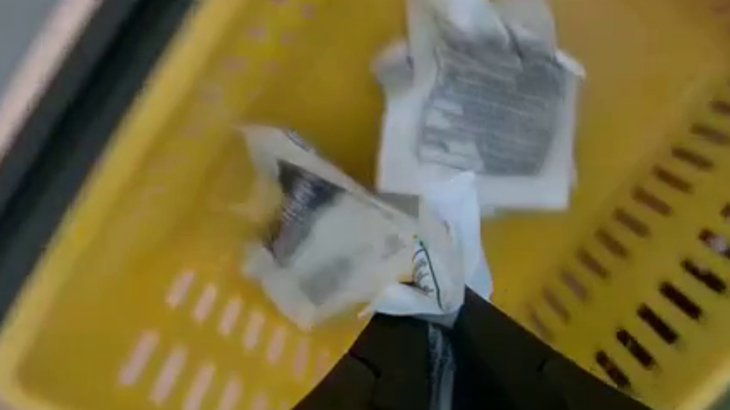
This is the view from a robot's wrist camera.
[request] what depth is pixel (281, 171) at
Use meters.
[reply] 0.133 meters
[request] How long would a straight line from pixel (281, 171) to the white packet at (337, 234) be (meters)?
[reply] 0.020 meters
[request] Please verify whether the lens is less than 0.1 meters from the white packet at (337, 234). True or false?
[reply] false
